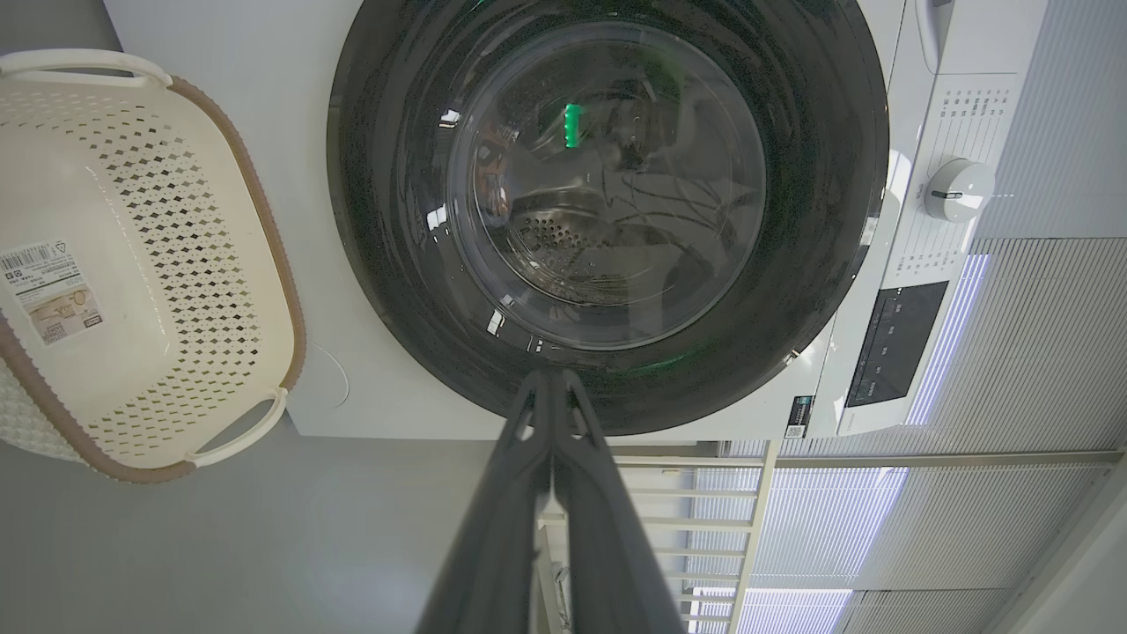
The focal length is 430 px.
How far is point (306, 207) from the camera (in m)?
0.403
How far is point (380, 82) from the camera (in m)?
0.315
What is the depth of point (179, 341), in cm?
41.5
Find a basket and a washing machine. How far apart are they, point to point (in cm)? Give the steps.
Basket: pixel (154, 331), depth ≈ 40.1 cm
Washing machine: pixel (588, 186), depth ≈ 38.3 cm
Difference across the image ≈ 43.4 cm
Depth difference = 40.1 - 38.3 = 1.8 cm
Straight-line distance = sqrt(difference across the image^2 + depth difference^2) = sqrt(43.4^2 + 1.8^2) = 43.4 cm
